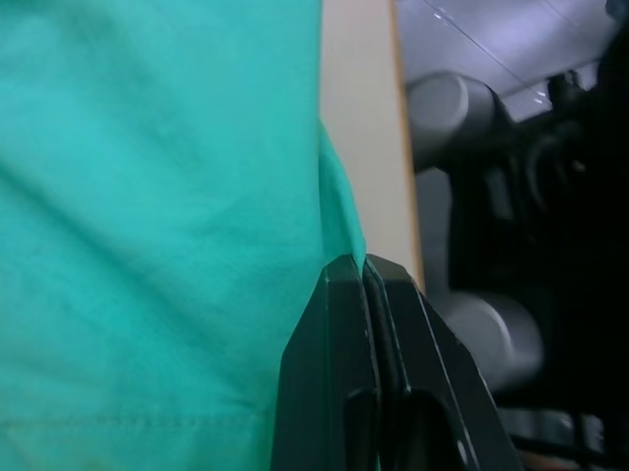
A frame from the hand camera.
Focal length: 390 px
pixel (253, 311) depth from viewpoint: 0.098 m
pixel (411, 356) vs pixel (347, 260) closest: pixel (411, 356)
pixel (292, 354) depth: 0.066 m
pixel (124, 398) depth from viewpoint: 0.090 m
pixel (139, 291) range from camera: 0.098 m
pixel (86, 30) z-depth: 0.116 m
